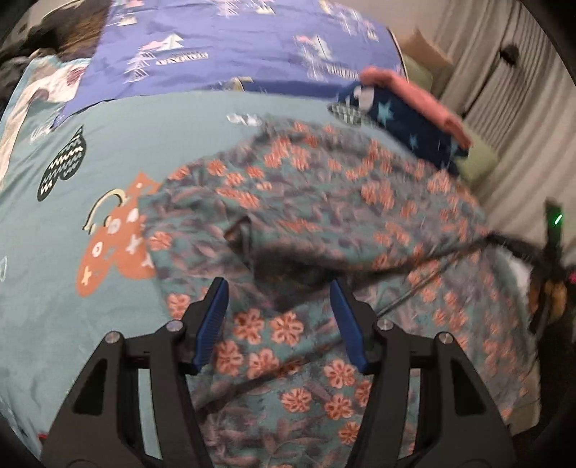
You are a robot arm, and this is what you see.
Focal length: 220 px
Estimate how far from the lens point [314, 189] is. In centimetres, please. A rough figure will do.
21 centimeters

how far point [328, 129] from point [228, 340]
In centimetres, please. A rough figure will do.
29 centimeters

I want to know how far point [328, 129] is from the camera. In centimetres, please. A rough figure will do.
29 centimeters

